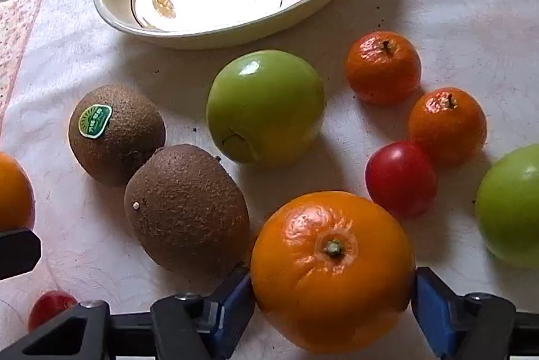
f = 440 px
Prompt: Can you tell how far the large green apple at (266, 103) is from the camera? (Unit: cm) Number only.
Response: 17.8

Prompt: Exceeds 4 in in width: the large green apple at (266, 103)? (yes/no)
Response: No.

